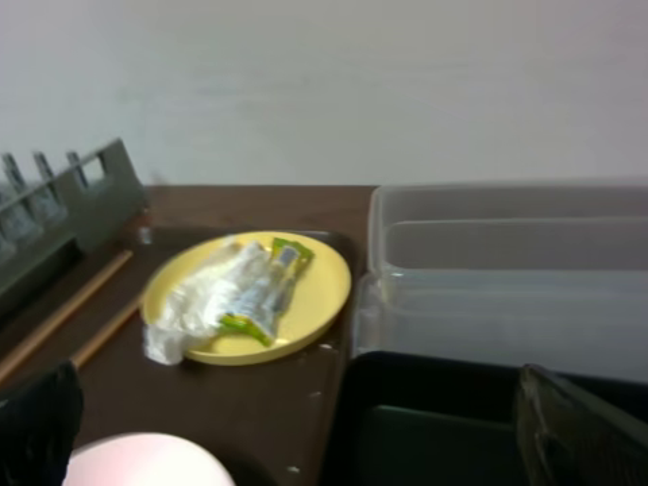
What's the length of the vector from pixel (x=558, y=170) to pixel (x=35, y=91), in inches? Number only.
29.7
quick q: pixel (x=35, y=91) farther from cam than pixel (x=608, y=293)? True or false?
True
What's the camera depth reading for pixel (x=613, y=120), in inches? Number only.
20.9
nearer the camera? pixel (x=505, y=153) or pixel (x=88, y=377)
pixel (x=88, y=377)
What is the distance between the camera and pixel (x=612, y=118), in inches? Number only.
20.8
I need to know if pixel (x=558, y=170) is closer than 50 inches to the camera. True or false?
True
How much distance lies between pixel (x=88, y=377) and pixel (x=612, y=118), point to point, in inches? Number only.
24.0
